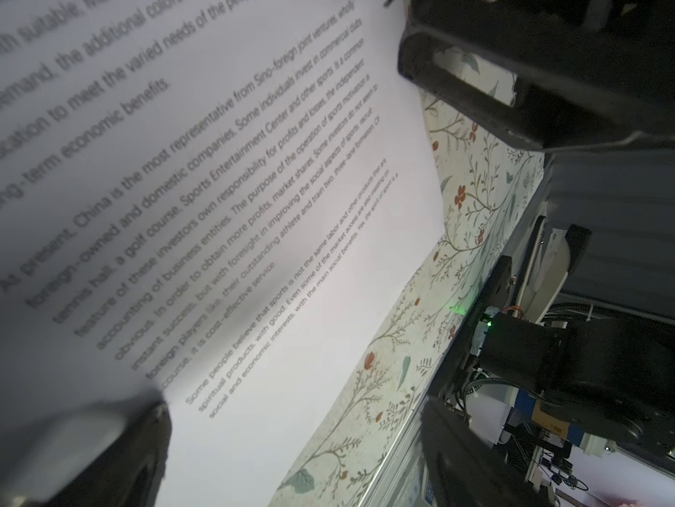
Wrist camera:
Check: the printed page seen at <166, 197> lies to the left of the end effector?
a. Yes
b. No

a

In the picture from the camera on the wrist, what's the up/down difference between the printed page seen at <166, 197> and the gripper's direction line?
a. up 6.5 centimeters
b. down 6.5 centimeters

a

